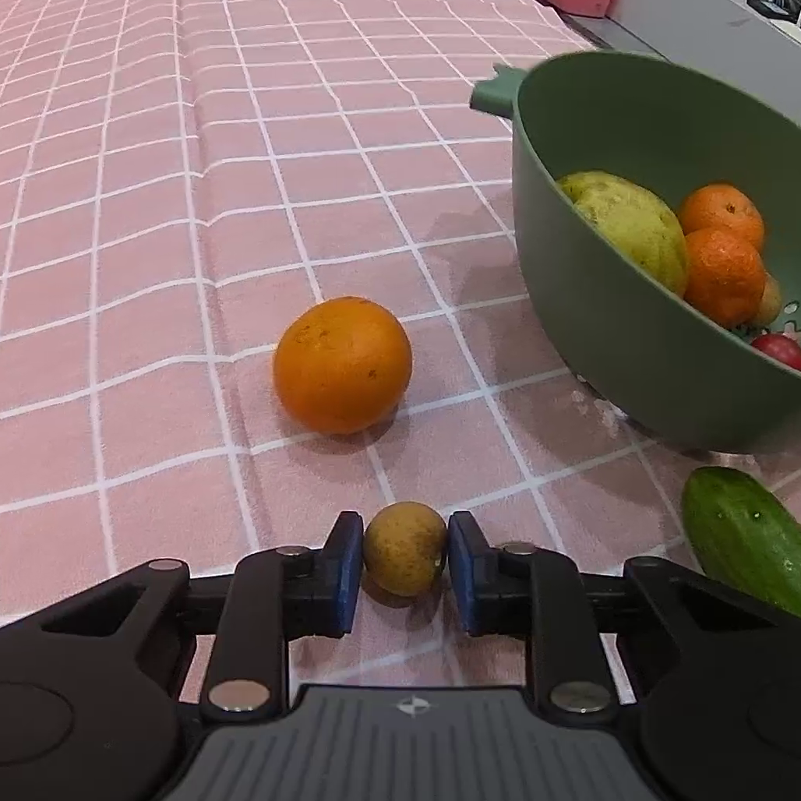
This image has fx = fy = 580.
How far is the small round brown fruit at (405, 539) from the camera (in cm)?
15.8
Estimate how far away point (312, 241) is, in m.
0.243
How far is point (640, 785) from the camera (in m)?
0.043
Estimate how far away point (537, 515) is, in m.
0.187
